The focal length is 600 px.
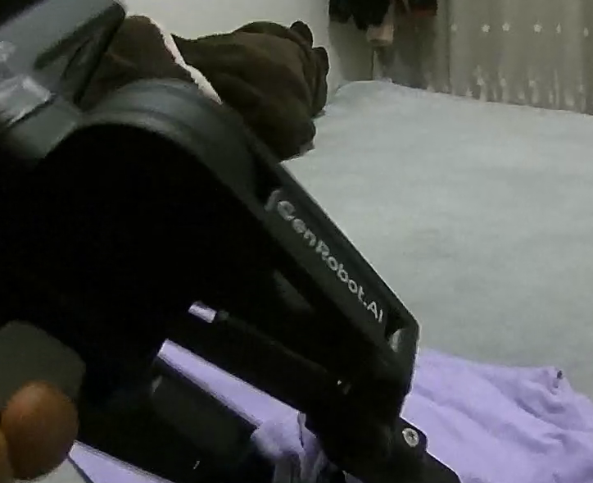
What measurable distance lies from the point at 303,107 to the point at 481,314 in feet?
2.173

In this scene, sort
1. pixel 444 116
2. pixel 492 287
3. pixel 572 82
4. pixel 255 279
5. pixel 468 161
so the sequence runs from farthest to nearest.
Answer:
1. pixel 572 82
2. pixel 444 116
3. pixel 468 161
4. pixel 492 287
5. pixel 255 279

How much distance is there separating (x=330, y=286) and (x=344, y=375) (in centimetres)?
2.2

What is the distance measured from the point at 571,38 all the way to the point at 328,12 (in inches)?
40.92

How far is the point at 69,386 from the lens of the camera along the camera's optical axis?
0.399 feet

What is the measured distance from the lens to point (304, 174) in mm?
779

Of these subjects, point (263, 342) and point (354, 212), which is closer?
point (263, 342)

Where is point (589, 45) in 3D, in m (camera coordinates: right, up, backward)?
(1.162, 0.829, -2.193)

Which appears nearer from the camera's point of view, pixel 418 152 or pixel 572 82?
pixel 418 152

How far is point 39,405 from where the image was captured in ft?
0.370

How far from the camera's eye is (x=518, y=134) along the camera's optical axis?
3.455 ft

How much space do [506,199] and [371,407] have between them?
53.3 centimetres

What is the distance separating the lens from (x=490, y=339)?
329 millimetres

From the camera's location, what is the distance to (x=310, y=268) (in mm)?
112

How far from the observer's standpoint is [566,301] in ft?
1.214

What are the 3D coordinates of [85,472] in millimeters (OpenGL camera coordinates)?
(-88, -93, -229)

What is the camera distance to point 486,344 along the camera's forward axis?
0.321 m

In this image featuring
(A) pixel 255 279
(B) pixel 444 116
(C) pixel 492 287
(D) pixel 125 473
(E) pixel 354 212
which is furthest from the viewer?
(B) pixel 444 116

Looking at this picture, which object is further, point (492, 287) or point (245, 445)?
point (492, 287)

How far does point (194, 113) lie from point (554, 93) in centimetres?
255.1

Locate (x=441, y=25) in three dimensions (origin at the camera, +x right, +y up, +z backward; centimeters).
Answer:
(63.5, 97.8, -256.7)

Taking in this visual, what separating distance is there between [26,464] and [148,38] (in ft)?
2.360

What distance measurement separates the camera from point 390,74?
2788 millimetres
